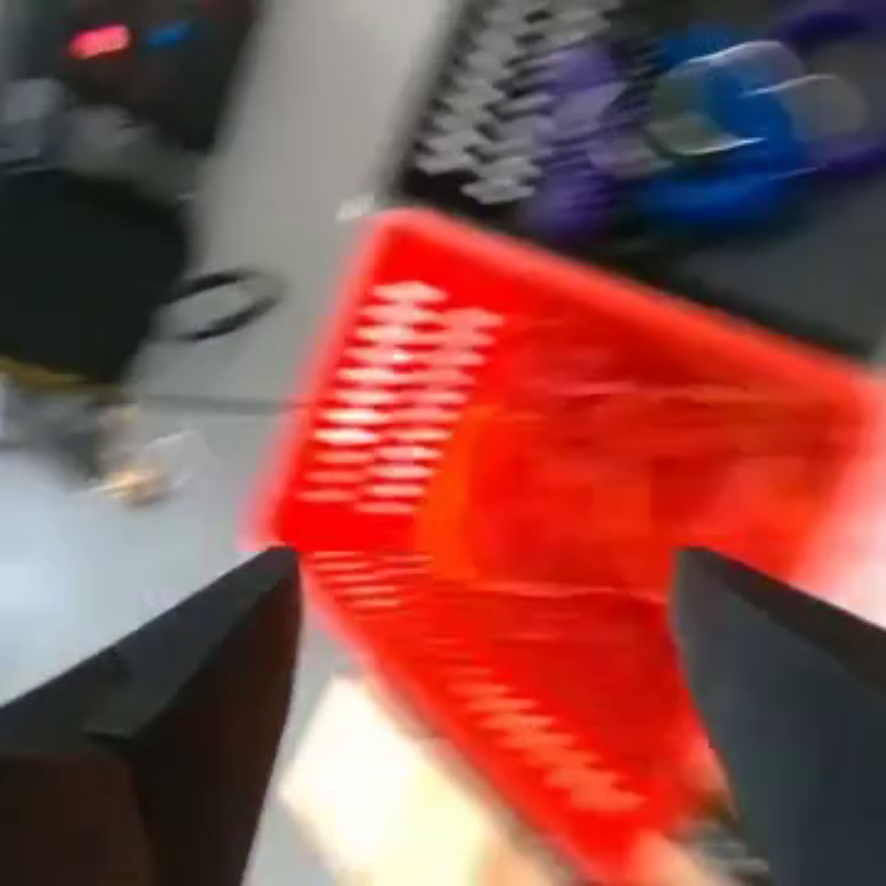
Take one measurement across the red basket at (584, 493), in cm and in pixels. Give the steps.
Actual size ≈ 11.8 cm
Edge pixels: (433, 731), (646, 290)
Apparent size = √((646 - 433)² + (731 - 290)²) = 490 px
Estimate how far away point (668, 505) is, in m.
0.22
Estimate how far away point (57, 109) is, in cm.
211.7
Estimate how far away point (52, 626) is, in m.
2.59
